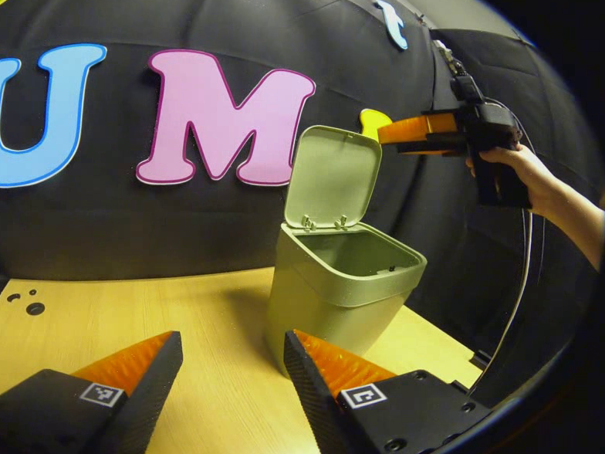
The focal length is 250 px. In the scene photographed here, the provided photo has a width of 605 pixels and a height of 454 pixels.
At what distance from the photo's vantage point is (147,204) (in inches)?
16.22

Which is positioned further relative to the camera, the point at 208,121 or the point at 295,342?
the point at 208,121

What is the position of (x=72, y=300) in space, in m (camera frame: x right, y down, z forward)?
(-0.494, 0.200, 0.349)

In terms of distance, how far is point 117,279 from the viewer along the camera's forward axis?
1.494 ft

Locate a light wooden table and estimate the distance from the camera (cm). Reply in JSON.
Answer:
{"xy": [198, 326], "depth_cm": 43.3}

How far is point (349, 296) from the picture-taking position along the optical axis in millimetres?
292

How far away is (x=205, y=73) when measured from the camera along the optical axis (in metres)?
0.340

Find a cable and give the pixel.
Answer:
(527, 271)

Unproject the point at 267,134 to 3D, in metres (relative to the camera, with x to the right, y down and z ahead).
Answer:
(-0.063, -0.216, 0.475)

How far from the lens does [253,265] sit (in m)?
0.647

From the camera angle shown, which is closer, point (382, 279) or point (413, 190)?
point (382, 279)

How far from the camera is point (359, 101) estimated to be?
56.7 centimetres

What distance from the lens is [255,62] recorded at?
0.380 m

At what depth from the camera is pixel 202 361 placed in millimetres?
355

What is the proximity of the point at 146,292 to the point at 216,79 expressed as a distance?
54.7 cm

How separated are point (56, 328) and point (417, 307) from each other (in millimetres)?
1310

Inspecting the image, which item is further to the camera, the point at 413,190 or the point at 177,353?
the point at 413,190

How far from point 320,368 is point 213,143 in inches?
17.57

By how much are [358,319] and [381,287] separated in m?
0.065
